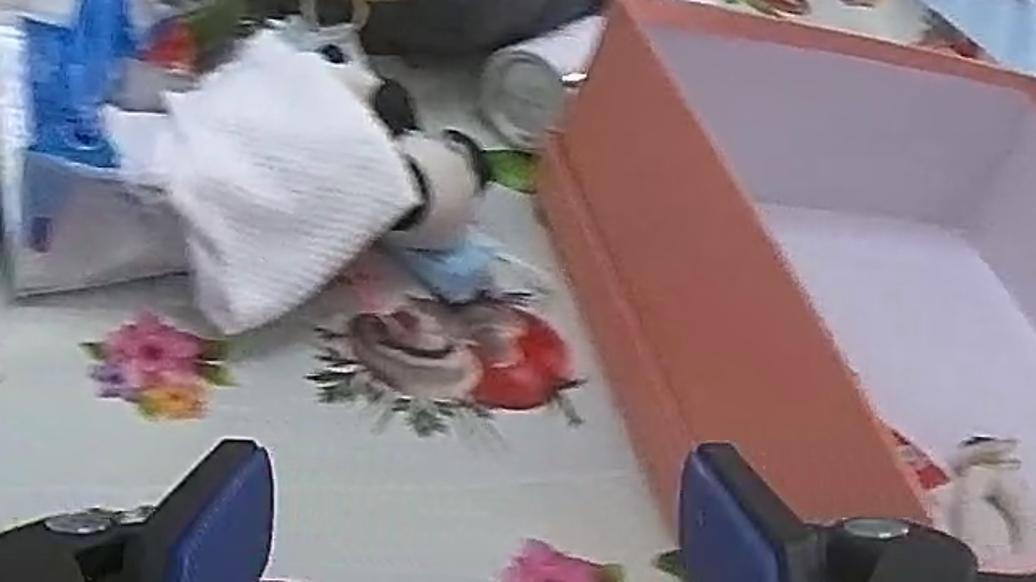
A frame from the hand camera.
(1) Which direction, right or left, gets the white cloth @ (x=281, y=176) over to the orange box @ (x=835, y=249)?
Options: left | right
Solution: right
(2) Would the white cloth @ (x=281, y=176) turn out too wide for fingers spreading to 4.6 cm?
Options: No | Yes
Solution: Yes
